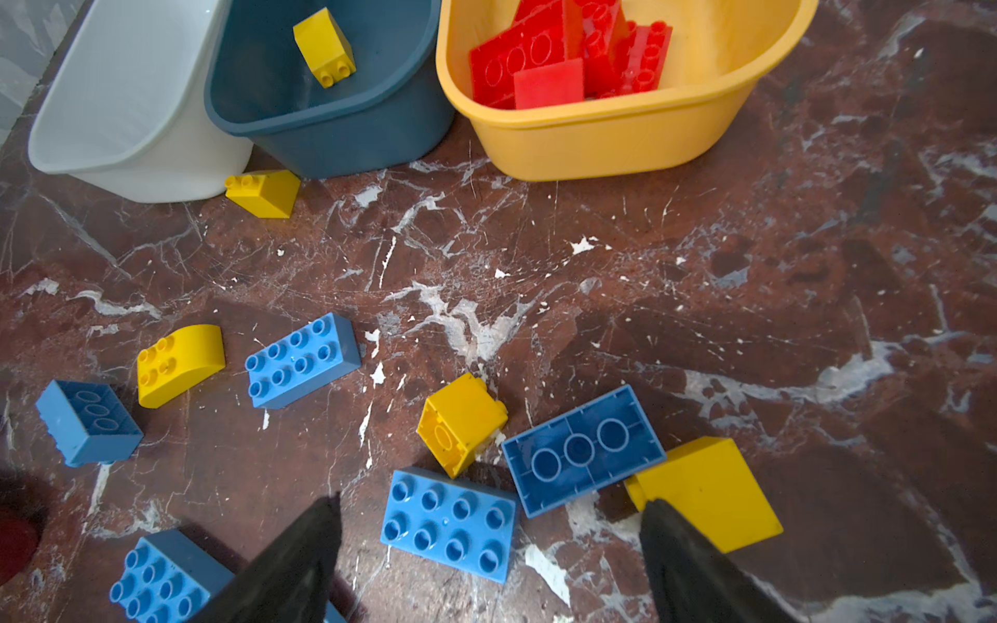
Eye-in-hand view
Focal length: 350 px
Would shifting the blue lego located at (95, 431) a little to the left in the picture bring it closer to the studded blue brick located at (306, 360) there?
no

Suppose the yellow brick located at (704, 481) and the studded blue brick located at (306, 360) were shifted, keeping their distances from the camera, so it looked straight through both. Which would be in front, the yellow brick located at (704, 481) or the studded blue brick located at (306, 360)?
the yellow brick

In standard image pixel coordinates, would the check x(the blue lego located at (95, 431)) > x(the studded blue brick located at (306, 360)) pass?
no

In a left-right mirrored copy of this photo, which side shows the yellow brick located at (704, 481), left or right?
left

Would swinging the camera left bring the yellow tub located at (652, 131) closer to the middle of the image?
no

